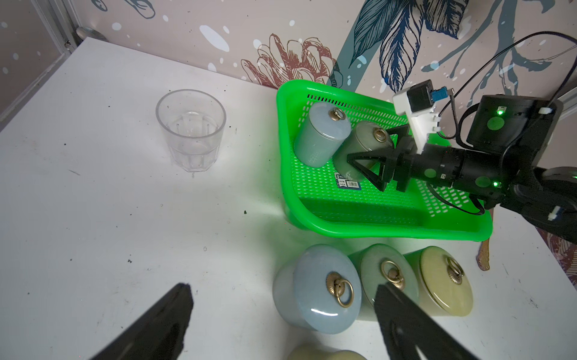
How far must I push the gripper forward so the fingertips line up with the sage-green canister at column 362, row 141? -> The sage-green canister at column 362, row 141 is 25.5 cm ahead.
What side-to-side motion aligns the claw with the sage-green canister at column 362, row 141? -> Close to 12.7 cm right.
